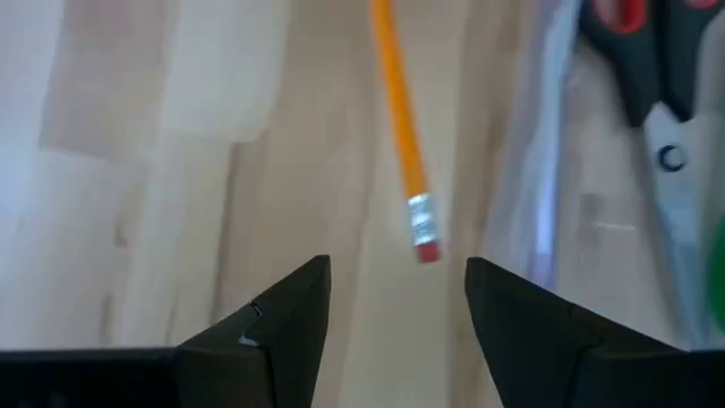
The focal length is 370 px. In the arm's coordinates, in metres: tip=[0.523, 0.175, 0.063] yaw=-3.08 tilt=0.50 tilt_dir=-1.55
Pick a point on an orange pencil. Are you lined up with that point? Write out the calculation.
Orange pencil: pixel (424, 231)
Spot straight below the gripper: (389, 269)
Gap right in the image ≈ 0.014 m
Gap up in the image ≈ 0.015 m
Image right, in the arm's axes = (cos(yaw), sin(yaw)) = (cos(-3.08), sin(-3.08)) = (-0.998, -0.062)
Image up, in the arm's axes = (-sin(yaw), cos(yaw)) = (0.062, -0.998)
Move = gap right · image right + gap up · image up = 0.014 · (-0.998, -0.062) + 0.015 · (0.062, -0.998) = (-0.013, -0.016) m
Target = tip + move = (0.523, 0.175) + (-0.013, -0.016) = (0.510, 0.159) m
Distance to move = √((-0.013)² + (-0.016)²) = 0.021 m
Lined up (within 0.02 m)? 0.021 ≥ 0.02, so no
